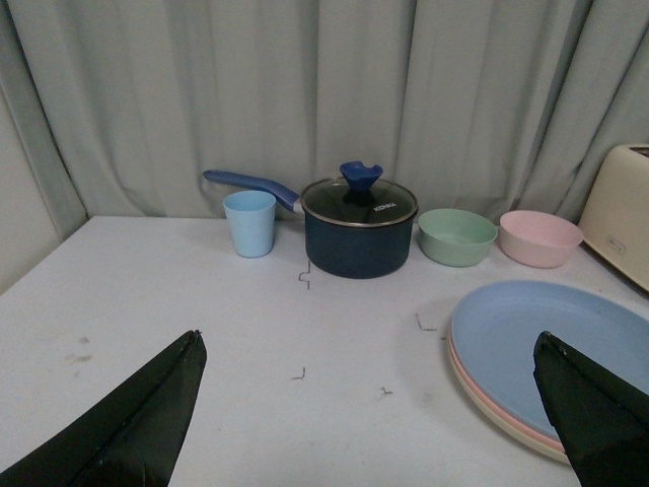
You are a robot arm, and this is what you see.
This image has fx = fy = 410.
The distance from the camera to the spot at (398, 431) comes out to 37 cm.
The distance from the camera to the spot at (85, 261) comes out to 60 cm.
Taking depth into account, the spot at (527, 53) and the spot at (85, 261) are 70 cm apart.
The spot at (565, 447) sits 9 cm from the camera.
